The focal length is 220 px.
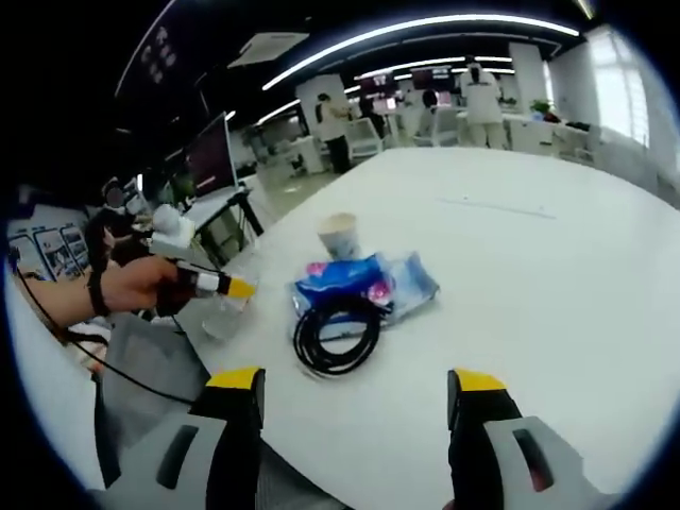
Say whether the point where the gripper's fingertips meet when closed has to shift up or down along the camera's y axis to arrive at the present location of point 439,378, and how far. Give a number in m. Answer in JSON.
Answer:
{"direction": "down", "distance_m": 0.067}

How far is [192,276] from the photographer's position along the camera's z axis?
260 mm

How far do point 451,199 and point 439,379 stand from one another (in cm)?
44.0

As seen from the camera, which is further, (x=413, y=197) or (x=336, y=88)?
(x=336, y=88)

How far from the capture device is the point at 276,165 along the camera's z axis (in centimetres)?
443.3

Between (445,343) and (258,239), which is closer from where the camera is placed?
(445,343)

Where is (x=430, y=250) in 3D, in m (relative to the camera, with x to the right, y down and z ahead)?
(0.140, -0.026, 0.376)

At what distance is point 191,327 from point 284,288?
0.788 feet

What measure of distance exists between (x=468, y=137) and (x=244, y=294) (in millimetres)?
3113

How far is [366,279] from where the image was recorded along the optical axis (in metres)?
0.312

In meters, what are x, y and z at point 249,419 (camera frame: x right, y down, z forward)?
(-0.040, 0.060, 0.066)

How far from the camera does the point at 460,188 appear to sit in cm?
53.7

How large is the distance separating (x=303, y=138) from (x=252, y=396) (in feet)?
14.186

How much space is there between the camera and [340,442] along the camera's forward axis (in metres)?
0.178

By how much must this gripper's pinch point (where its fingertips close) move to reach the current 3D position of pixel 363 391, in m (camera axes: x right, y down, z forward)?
(0.004, 0.084, 0.093)

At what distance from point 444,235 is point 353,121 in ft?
8.680

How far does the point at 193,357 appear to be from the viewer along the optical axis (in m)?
0.329

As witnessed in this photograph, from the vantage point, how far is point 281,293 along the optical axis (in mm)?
392

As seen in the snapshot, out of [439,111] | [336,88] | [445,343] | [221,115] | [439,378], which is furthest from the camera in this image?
[336,88]

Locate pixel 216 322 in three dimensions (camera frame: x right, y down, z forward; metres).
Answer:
(-0.264, 0.113, 0.377)

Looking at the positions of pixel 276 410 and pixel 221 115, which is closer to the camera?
pixel 276 410

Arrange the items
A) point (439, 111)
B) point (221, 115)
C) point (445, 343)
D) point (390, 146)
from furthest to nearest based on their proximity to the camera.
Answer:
point (390, 146)
point (439, 111)
point (221, 115)
point (445, 343)

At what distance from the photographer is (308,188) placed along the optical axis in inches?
129.06

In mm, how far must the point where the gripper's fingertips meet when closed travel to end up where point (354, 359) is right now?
125

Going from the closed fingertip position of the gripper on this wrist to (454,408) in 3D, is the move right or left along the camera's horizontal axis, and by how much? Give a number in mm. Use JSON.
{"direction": "right", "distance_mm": 31}

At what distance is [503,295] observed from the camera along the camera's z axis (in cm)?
25.8

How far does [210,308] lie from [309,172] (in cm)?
397.3
